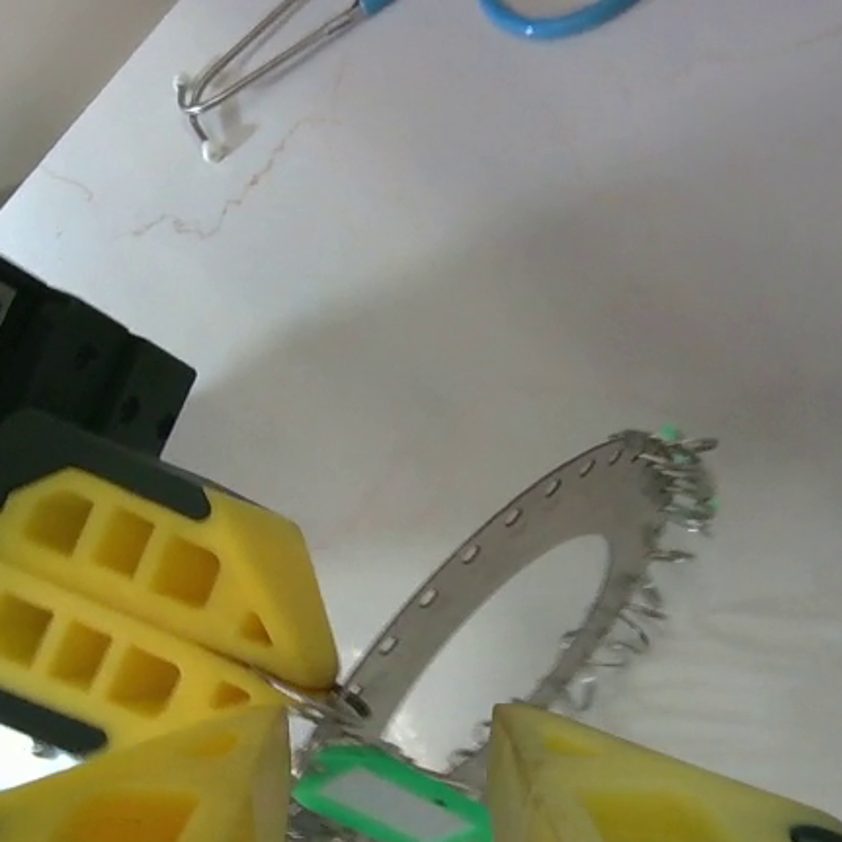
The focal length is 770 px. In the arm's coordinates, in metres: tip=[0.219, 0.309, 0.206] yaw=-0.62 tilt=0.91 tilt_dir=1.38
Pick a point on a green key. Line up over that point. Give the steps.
Green key: at (393, 807)
Spot straight below the gripper: (660, 742)
Gap right in the image: about -0.025 m
Gap up in the image: about -0.012 m
Image right, in the arm's axes = (cos(yaw), sin(yaw)) = (cos(-0.62), sin(-0.62)) = (0.814, -0.581)
Image up, in the arm's axes = (-sin(yaw), cos(yaw)) = (0.581, 0.814)
Move = gap right * image right + gap up * image up = -0.025 * (0.814, -0.581) + (-0.012) * (0.581, 0.814) = (-0.027, 0.005) m
New position = tip + move = (0.219, 0.309) + (-0.027, 0.005) = (0.192, 0.314) m
Length of the move = sqrt((-0.027)^2 + 0.005^2) = 0.027 m
Lined up before moving (within 0.02 m)? 0.027 >= 0.02, so no
